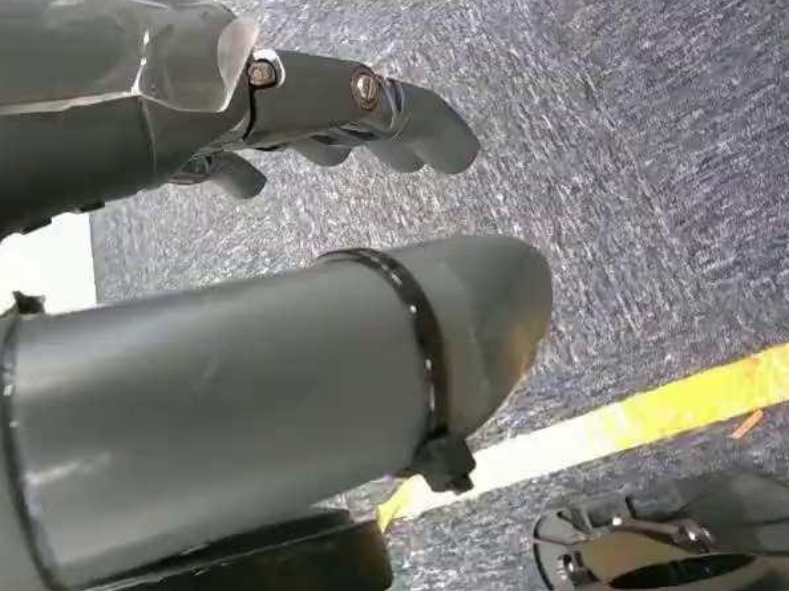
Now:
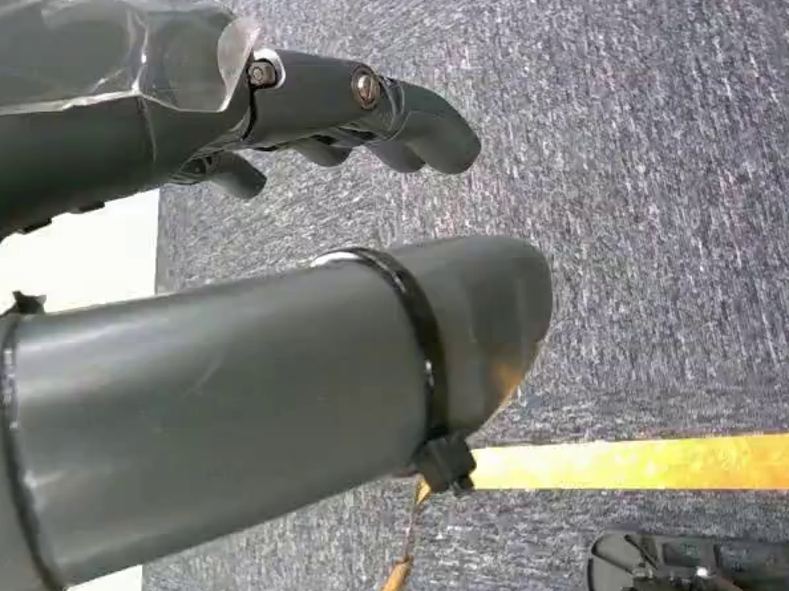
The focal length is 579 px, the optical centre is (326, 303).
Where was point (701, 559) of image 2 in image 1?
[620, 514]
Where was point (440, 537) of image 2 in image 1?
[406, 565]
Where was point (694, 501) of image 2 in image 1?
[605, 467]
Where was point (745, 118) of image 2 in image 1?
[566, 142]
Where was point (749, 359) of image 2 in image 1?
[617, 333]
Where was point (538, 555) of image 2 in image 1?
[493, 556]
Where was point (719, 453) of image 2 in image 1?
[613, 419]
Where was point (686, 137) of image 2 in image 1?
[527, 165]
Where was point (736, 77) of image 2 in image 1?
[552, 113]
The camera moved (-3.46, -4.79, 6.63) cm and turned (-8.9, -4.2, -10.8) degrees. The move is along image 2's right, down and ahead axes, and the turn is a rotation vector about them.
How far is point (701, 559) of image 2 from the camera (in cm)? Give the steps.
Match in image 1: (620, 514)
Lens distortion: small
Corrected for the turn = (620, 514) rotated by (8.9, 4.2, 10.8) degrees = (622, 477)
Shift in y = 477 − 559 = -82 px
Pixels from centre = 477 − 303 = 174 px
Depth = (focal length × move down − pixels from centre × move ahead) / shift = (579 × (-4.79) − 174 × 6.63) / (-82) = (-2773.41 − 1153.62) / (-82) = -3927.03 / (-82) = 47.9 cm
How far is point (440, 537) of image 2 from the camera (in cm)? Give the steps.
Match in image 1: (406, 565)
Lens distortion: small
Corrected for the turn = (406, 565) rotated by (8.9, 4.2, 10.8) degrees = (404, 479)
Shift in y = 479 − 537 = -58 px
Pixels from centre = 479 − 303 = 176 px
Depth = (focal length × move down − pixels from centre × move ahead) / shift = (579 × (-4.79) − 176 × 6.63) / (-58) = (-2773.41 − 1166.88) / (-58) = -3940.29 / (-58) = 67.9 cm
